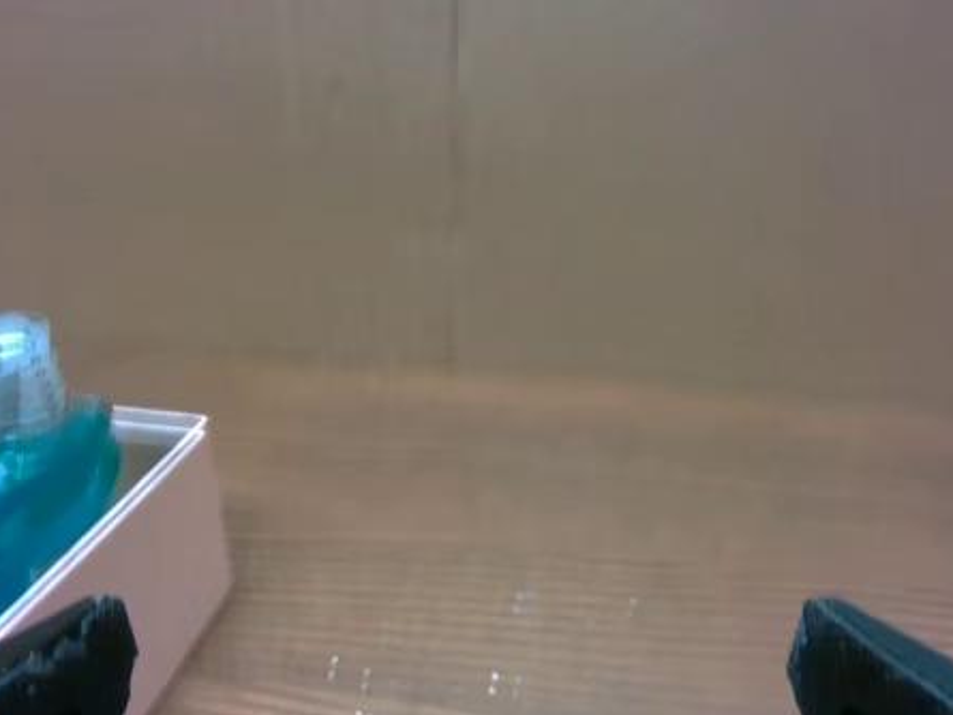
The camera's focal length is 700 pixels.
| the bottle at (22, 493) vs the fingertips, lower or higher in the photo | Higher |
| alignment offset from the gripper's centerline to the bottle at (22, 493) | Left by 5.9 inches, down by 2.5 inches |
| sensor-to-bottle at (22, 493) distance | 9.3 inches |
